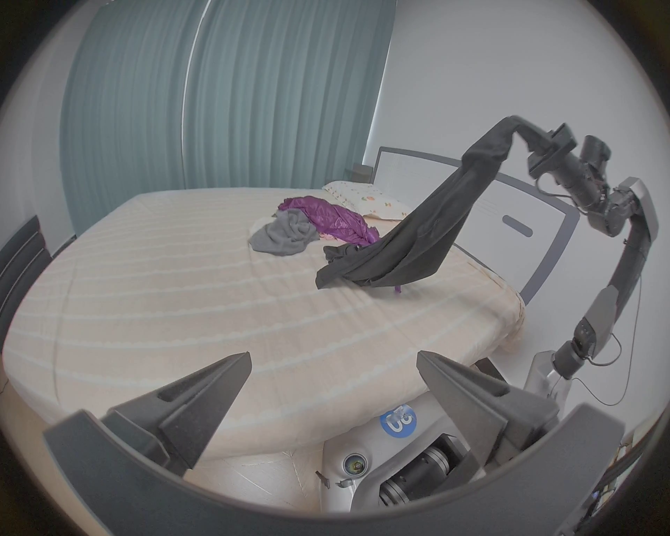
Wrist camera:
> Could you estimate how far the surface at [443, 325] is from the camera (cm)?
It's roughly 41.0 centimetres from the lens.
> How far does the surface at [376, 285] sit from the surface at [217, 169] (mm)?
roughly 1691 millimetres
